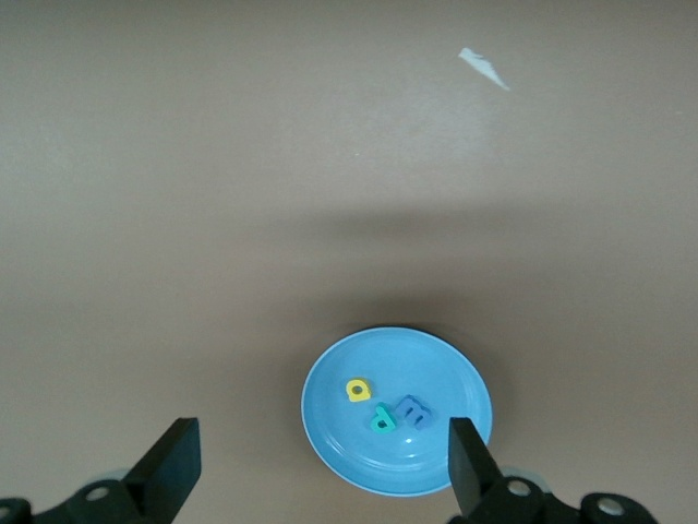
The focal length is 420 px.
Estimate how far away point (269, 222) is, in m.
0.435
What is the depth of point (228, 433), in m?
0.501
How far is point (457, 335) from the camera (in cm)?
43.4
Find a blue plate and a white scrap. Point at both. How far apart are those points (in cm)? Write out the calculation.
Blue plate: at (436, 367), depth ~ 43.8 cm
White scrap: at (482, 67), depth ~ 37.4 cm
Offset across the image ~ 28.3 cm
Depth offset = 43.8 - 37.4 = 6.4 cm
Total distance = sqrt(offset across the image**2 + depth offset**2) = sqrt(28.3**2 + 6.4**2) = 29.0 cm
